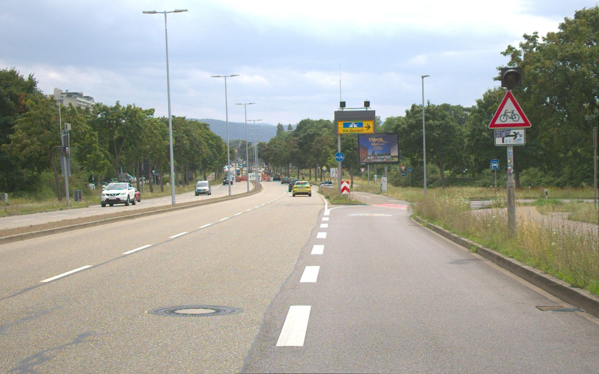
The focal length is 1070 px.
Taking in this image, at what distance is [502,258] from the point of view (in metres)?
19.5

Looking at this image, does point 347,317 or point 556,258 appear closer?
point 347,317

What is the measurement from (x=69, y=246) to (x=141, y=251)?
2814 mm

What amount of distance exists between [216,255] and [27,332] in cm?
1079

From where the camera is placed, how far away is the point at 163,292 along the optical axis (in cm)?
1420

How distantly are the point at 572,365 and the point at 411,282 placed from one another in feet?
23.4

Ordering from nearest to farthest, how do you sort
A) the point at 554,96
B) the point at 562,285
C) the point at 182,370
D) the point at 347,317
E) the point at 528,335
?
1. the point at 182,370
2. the point at 528,335
3. the point at 347,317
4. the point at 562,285
5. the point at 554,96

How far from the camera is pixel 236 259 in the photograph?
2028 centimetres

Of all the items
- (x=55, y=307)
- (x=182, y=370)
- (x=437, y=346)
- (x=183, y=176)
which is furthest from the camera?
(x=183, y=176)

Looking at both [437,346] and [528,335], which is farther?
[528,335]

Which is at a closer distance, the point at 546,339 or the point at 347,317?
the point at 546,339

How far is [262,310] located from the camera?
12.3 meters

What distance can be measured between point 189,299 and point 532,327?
4457 millimetres

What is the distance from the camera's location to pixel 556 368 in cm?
866

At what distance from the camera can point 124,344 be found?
9772 mm

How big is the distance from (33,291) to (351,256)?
8.21 m

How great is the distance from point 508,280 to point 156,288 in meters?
5.42

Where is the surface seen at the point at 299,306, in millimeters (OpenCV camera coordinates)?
(31, 1444, 12628)

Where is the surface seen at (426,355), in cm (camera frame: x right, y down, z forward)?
(111, 148, 922)

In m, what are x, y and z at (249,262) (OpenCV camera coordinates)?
(-0.87, 1.44, 19.47)

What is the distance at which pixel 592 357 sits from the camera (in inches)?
361

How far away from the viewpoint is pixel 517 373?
8368mm

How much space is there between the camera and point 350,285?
50.2 feet
